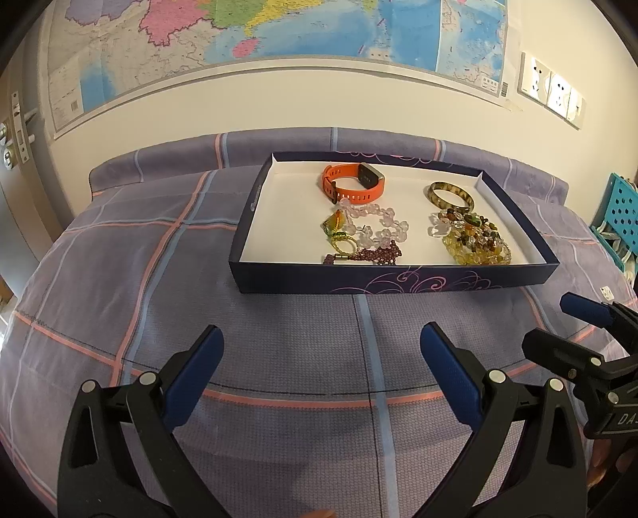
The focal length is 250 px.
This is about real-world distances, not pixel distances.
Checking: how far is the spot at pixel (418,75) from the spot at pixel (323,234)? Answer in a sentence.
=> In the real scene, the spot at pixel (418,75) and the spot at pixel (323,234) are separated by 29 cm, point to point.
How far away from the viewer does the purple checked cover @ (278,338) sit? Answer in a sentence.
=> Along the camera's viewing axis, the purple checked cover @ (278,338) is 14 cm out.
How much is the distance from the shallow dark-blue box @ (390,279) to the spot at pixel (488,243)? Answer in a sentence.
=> The vector from the shallow dark-blue box @ (390,279) to the spot at pixel (488,243) has a length of 12 cm.
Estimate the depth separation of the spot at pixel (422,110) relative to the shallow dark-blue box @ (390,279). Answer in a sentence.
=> The front-to-back separation from the shallow dark-blue box @ (390,279) back to the spot at pixel (422,110) is 15 cm.
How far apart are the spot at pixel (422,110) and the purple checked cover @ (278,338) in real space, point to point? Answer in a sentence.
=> The Euclidean distance from the spot at pixel (422,110) to the purple checked cover @ (278,338) measures 37 cm.
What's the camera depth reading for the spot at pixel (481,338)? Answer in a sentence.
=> The spot at pixel (481,338) sits 14 cm from the camera.
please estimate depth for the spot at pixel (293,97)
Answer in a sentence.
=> From where the picture was taken, the spot at pixel (293,97) is about 30 cm away.
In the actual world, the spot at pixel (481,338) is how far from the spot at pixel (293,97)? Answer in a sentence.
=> The real-world distance between the spot at pixel (481,338) and the spot at pixel (293,97) is approximately 36 cm.
